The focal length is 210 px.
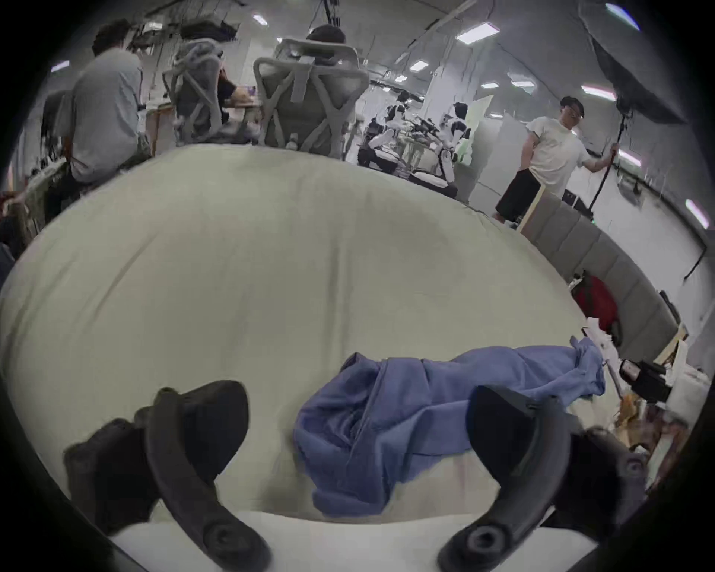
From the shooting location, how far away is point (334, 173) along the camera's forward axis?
0.630 metres

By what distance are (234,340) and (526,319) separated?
1.573 ft

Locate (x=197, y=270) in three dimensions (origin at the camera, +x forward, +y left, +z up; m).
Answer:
(0.197, 0.184, 0.019)

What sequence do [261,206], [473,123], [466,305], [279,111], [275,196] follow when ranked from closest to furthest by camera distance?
[466,305] → [261,206] → [275,196] → [279,111] → [473,123]

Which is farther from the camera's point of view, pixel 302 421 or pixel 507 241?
pixel 507 241

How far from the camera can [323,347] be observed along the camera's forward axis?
18.4 cm

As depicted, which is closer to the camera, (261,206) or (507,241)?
(261,206)

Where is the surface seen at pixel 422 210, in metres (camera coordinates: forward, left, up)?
(0.602, -0.197, 0.234)

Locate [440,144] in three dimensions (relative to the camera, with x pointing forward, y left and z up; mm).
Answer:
(2290, -1101, 1912)

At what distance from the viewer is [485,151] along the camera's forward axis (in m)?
2.353

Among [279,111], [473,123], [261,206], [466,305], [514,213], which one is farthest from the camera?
[473,123]

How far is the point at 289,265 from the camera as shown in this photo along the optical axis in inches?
9.80

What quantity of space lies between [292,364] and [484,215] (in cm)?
117.3

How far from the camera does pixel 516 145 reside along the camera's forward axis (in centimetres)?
202.9

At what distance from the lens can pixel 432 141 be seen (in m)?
2.481

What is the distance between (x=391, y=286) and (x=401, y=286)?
0.70 inches

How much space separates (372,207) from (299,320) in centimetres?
37.0

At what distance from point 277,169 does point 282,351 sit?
0.560 metres

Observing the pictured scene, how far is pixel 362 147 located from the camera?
3.038 metres

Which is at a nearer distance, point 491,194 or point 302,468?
point 302,468

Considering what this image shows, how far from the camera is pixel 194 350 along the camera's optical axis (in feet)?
0.452

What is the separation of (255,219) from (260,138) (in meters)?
0.978

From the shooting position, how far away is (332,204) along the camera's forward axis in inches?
16.78
